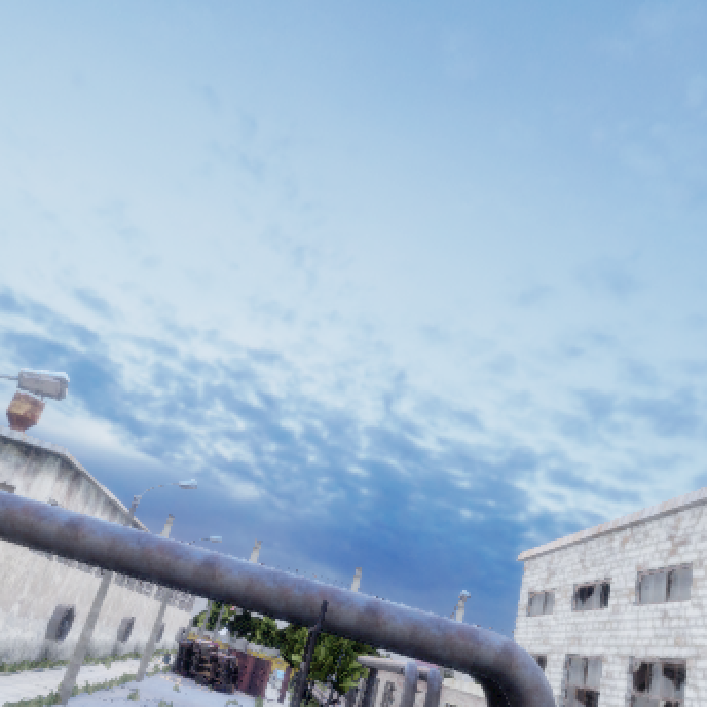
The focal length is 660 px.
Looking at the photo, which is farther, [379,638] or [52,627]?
[52,627]

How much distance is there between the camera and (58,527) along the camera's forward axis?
8.24 meters

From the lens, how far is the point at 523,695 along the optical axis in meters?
8.18

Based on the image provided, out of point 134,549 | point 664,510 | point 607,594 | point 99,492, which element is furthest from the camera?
point 99,492

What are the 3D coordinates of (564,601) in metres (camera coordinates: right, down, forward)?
(7.97, 9.68, 25.08)

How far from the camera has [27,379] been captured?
38.9 ft

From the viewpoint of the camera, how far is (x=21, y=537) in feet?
27.0

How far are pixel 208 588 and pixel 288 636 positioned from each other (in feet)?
225

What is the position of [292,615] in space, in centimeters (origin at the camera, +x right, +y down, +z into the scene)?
(-81, 346, 827)

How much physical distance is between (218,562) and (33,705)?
756 inches

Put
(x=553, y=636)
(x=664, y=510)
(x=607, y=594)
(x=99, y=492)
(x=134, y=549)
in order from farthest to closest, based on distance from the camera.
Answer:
1. (x=99, y=492)
2. (x=607, y=594)
3. (x=553, y=636)
4. (x=664, y=510)
5. (x=134, y=549)

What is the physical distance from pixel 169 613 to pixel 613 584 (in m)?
63.4

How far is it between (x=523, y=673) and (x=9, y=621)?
28581 mm

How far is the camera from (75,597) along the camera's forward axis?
122ft

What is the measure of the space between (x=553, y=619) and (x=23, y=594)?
78.4 ft

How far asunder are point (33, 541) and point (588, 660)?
70.9ft

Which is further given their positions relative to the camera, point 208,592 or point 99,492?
point 99,492

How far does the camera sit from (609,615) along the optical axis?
21452mm

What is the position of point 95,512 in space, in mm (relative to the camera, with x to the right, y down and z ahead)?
(-15326, 9626, 37211)

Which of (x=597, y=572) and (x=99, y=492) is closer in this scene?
(x=597, y=572)

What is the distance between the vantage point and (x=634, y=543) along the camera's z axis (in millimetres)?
21399

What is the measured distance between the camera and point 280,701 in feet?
177

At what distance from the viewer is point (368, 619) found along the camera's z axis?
8.26 meters
